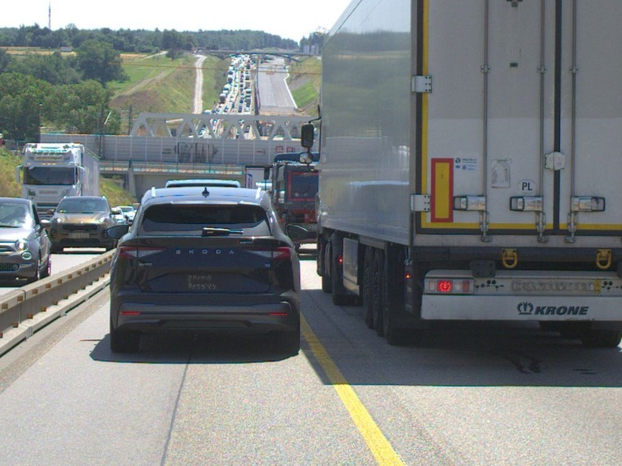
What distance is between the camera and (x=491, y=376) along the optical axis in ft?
56.7

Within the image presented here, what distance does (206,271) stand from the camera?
18165 mm

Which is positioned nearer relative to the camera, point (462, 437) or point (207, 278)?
point (462, 437)

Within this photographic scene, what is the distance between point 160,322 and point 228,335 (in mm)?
802

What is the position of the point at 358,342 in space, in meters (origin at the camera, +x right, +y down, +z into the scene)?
(0.49, 1.11, 20.80)

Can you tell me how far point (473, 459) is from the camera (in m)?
11.7

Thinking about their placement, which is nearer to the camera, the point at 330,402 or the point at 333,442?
the point at 333,442

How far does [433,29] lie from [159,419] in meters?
5.25

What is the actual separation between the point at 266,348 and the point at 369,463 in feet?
27.4

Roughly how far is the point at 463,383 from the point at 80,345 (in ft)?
16.2

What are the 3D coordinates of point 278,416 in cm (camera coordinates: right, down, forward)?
(-22, 125, 1394)

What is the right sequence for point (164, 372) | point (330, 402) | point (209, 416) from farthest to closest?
point (164, 372), point (330, 402), point (209, 416)

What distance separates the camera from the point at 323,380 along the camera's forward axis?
16677 millimetres

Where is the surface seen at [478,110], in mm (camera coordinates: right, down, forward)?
(1436, -1050, 17502)

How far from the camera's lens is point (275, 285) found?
18251 millimetres

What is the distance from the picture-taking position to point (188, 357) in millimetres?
18870

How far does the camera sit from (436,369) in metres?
17.8

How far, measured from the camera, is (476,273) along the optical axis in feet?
58.0

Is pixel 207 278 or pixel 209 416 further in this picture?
pixel 207 278

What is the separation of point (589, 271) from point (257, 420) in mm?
7251

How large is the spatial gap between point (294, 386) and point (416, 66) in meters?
4.27

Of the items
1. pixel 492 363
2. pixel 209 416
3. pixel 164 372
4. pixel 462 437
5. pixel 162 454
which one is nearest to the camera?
pixel 162 454

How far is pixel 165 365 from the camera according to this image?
1784cm
